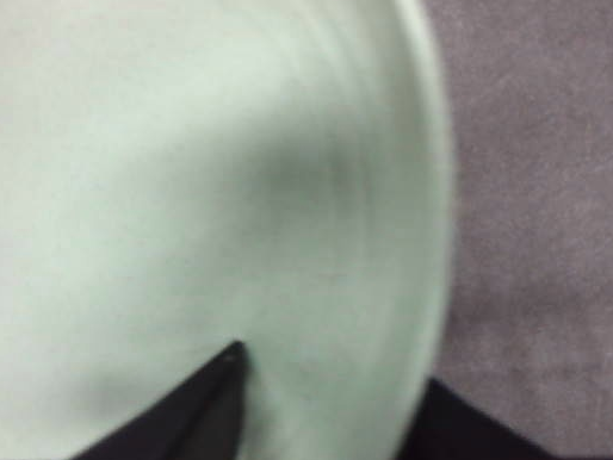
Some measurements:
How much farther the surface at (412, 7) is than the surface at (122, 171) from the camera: 14 centimeters.
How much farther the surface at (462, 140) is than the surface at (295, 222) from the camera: 15 centimeters.
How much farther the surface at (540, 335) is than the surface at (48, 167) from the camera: 12 centimeters.
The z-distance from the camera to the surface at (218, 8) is 14 centimeters.
